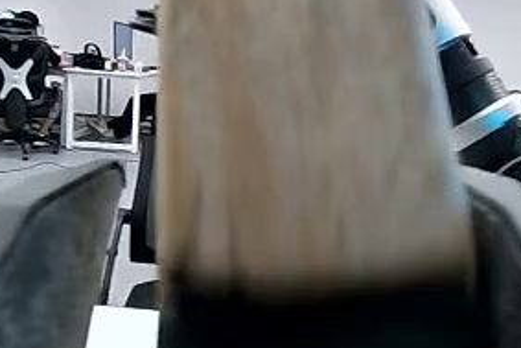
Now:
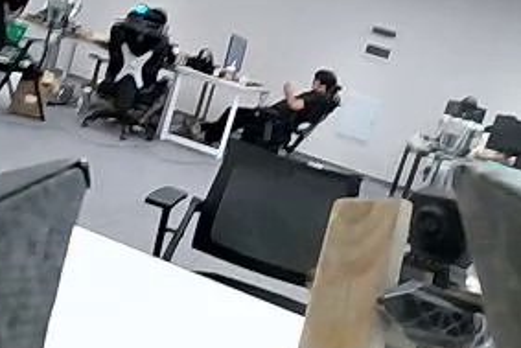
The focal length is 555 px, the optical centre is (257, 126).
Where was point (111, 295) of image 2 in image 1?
out of view
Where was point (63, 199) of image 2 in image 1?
on the gripper
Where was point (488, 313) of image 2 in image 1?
on the gripper
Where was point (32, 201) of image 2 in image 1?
on the gripper
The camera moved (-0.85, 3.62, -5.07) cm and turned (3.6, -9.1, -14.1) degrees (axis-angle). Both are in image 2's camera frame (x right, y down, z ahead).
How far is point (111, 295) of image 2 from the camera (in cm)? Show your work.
Same point in image 1: out of view, so can't triangulate
Estimated depth ≈ 58.8 cm
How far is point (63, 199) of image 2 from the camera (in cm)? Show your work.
Same point in image 1: it moves with the camera, so can't triangulate
Estimated depth ≈ 8.6 cm
